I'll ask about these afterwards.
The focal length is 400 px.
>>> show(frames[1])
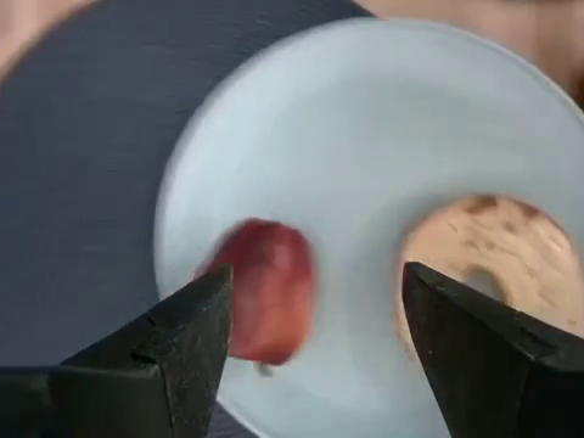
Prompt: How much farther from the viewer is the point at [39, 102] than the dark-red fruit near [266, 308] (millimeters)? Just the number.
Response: 101

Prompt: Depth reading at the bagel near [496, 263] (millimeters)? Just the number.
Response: 212

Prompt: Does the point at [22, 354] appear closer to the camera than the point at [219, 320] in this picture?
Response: Nope.

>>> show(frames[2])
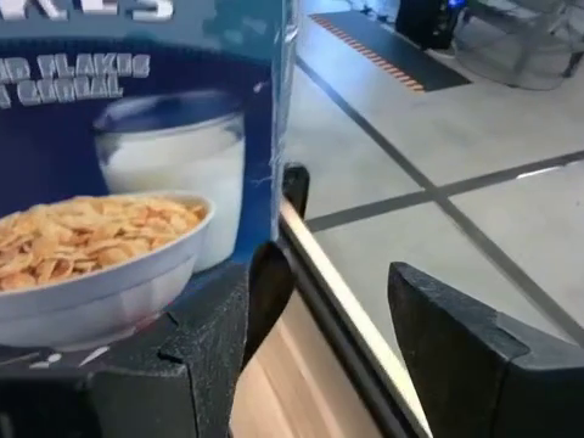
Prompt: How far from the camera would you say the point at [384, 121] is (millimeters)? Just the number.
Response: 2184

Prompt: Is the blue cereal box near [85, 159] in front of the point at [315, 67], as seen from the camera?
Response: Yep.

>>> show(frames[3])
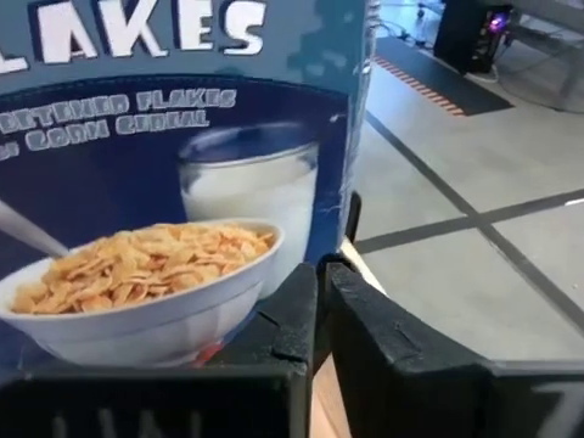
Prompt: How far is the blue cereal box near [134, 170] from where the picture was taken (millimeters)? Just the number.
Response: 155

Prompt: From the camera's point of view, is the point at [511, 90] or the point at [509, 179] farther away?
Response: point at [511, 90]

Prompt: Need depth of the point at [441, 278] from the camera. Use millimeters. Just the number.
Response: 1472

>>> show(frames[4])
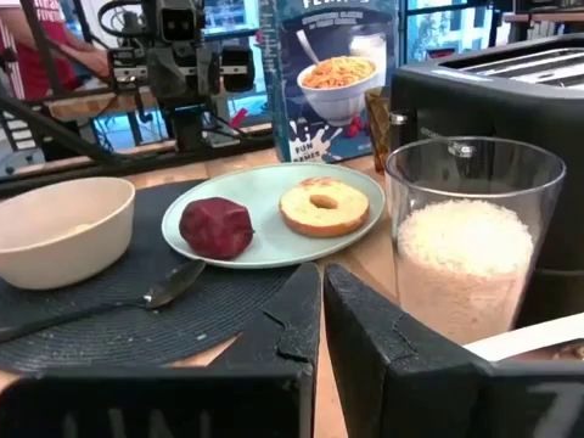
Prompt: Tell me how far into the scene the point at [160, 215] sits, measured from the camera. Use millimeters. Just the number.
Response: 500

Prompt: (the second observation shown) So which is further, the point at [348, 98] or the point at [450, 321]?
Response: point at [348, 98]

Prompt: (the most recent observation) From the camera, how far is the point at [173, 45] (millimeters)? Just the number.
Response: 511

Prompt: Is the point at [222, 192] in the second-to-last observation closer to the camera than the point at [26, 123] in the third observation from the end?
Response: Nope.

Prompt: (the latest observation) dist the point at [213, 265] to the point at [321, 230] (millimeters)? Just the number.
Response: 110

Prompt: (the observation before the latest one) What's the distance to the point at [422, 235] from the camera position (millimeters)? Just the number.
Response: 1645

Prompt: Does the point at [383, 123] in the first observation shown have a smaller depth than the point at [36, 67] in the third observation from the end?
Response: Nope.

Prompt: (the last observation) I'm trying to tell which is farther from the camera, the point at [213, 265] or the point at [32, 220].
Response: point at [32, 220]

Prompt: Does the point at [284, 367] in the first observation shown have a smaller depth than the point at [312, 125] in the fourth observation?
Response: Yep.

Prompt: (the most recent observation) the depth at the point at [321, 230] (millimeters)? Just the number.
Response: 390

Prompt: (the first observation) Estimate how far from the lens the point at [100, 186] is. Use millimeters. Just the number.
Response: 278

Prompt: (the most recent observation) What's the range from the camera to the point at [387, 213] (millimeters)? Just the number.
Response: 433

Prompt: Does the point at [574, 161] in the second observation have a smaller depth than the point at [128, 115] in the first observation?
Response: Nope.

